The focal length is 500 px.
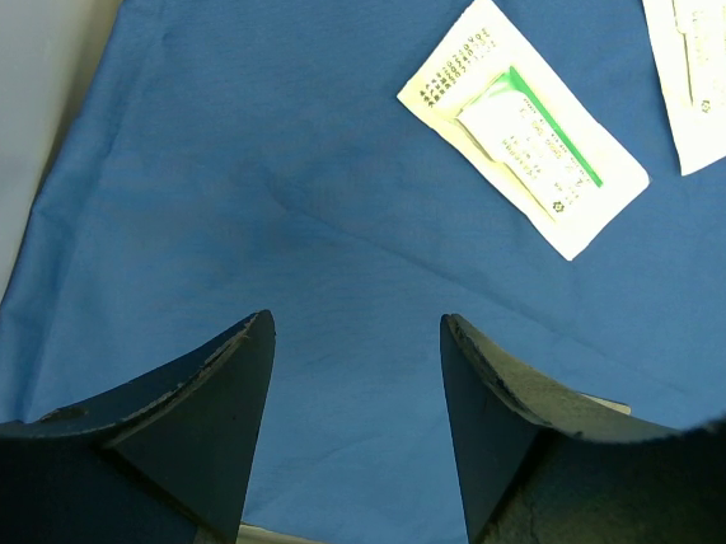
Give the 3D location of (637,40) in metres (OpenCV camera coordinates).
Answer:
(0.136, -0.115, 0.240)

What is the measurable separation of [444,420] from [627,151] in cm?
18.0

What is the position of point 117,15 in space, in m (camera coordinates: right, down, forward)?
(-0.103, -0.108, 0.209)

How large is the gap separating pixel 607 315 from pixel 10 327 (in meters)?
0.303

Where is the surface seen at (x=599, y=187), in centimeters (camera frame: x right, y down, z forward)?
(12.3, -4.4, 25.6)

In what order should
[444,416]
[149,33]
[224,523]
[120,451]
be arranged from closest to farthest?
1. [120,451]
2. [224,523]
3. [149,33]
4. [444,416]

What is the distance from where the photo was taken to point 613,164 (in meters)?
0.253

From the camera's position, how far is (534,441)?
63mm

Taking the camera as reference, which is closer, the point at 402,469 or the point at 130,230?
the point at 130,230

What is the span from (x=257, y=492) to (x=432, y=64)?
0.253 m

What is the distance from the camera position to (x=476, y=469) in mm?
100

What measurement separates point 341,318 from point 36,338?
5.60 inches

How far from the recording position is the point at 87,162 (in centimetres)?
22.2

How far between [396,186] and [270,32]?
0.091 metres

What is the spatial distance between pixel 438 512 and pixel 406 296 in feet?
0.491

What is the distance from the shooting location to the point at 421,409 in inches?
11.48

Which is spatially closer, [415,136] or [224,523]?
[224,523]

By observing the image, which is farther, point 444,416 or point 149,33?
point 444,416

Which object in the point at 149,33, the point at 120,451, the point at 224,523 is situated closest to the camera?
the point at 120,451

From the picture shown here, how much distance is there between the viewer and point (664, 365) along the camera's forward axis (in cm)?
30.4

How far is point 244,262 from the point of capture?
25.2 centimetres

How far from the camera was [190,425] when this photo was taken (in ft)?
0.281

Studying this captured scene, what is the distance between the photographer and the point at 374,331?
27.2 cm
